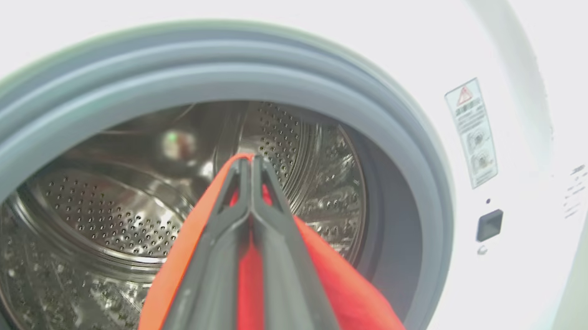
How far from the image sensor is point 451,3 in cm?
15.5

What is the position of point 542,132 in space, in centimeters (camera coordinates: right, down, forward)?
(16.4, -2.2, 21.7)

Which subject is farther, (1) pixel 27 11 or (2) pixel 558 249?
(2) pixel 558 249

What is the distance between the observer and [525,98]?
201 mm

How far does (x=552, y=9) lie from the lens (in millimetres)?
165

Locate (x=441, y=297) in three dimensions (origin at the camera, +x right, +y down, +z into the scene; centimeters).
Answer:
(11.6, 10.5, 26.0)

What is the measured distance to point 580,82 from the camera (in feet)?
0.635

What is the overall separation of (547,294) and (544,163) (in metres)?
0.124

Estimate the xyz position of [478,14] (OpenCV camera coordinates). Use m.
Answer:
(0.095, -0.078, 0.162)

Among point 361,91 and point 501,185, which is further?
point 501,185

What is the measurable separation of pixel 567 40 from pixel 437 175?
0.334 ft

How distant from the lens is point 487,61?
17.9cm

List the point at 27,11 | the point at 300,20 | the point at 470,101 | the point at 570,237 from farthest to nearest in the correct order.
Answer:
the point at 570,237 → the point at 470,101 → the point at 300,20 → the point at 27,11

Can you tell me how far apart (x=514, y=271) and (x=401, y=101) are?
0.207 meters

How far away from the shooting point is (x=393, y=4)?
144 millimetres

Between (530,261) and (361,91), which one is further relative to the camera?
(530,261)

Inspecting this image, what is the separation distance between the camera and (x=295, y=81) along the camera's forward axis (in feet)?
0.458

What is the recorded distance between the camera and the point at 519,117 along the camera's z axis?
0.208 m

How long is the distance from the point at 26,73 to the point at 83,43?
0.024 metres

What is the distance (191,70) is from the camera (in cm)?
12.1

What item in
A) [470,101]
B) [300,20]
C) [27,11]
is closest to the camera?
[27,11]

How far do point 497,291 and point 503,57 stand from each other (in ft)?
0.668

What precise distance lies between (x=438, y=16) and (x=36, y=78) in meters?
0.181
